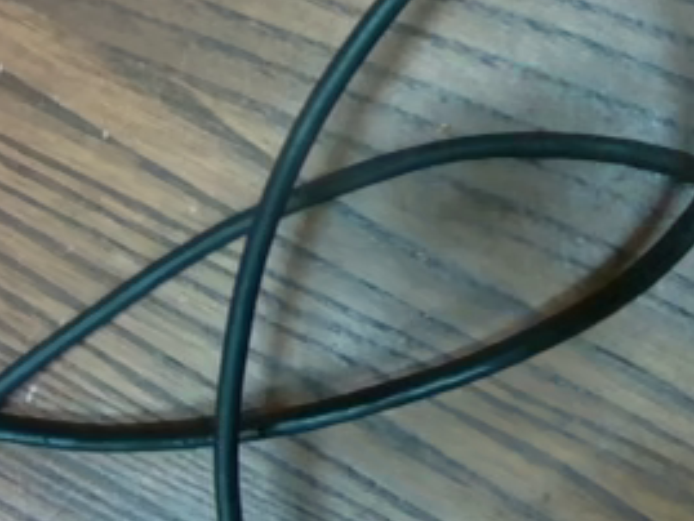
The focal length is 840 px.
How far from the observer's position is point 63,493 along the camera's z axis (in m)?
0.164

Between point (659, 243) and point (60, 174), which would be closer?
point (659, 243)

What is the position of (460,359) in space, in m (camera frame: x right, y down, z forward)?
(0.020, 0.018, 0.148)

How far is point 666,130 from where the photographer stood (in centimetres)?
14.1

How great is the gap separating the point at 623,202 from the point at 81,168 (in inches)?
3.92

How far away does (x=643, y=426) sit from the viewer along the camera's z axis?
0.470ft

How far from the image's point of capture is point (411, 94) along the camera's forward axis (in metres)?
0.149

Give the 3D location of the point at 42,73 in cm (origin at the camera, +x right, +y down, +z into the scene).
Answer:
(-5.6, -3.5, 16.2)

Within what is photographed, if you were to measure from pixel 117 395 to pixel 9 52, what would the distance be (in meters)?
0.068

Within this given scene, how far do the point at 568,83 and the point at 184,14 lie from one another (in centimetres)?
7.1

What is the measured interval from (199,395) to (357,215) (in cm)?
4.5

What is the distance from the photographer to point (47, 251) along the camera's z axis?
16.3cm

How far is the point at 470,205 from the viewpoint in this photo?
0.485 ft

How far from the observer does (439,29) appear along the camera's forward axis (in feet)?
0.486

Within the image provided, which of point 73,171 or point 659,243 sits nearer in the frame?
point 659,243

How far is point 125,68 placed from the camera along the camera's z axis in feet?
0.523

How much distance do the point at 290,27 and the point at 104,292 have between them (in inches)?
2.37

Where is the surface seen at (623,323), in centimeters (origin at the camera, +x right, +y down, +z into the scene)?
(4.9, 1.1, 14.3)

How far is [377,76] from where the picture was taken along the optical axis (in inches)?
5.92
